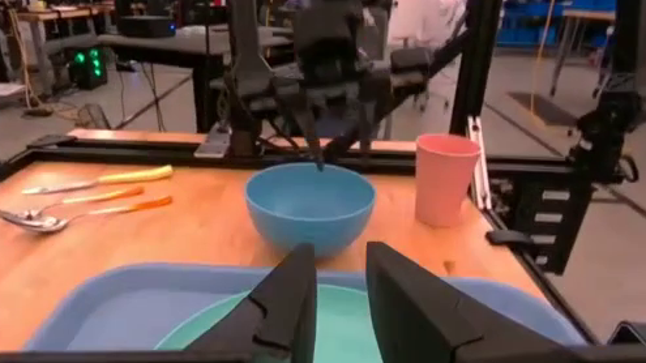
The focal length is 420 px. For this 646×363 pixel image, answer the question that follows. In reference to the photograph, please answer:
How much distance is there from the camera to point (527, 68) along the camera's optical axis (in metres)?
4.870

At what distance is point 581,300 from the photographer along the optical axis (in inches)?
61.93

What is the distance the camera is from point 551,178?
0.696m

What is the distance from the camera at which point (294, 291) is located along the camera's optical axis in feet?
0.253

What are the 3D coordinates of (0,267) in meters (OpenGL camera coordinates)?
(-0.342, -0.091, -0.423)

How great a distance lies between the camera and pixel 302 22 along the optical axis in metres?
0.380

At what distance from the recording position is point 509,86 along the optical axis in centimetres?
423.2

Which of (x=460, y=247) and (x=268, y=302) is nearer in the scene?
(x=268, y=302)

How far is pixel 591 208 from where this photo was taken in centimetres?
228.2

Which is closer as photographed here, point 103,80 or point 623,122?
point 623,122

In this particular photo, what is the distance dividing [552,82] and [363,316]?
430.2 cm

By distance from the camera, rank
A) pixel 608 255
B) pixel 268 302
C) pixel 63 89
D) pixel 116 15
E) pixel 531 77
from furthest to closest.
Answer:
pixel 531 77
pixel 63 89
pixel 608 255
pixel 116 15
pixel 268 302

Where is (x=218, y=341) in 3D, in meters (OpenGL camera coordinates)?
(-0.015, -0.023, -0.059)

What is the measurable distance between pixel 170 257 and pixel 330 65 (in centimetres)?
26.8

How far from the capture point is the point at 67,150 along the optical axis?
686 millimetres

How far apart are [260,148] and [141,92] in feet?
12.077

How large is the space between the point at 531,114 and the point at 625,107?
3259mm

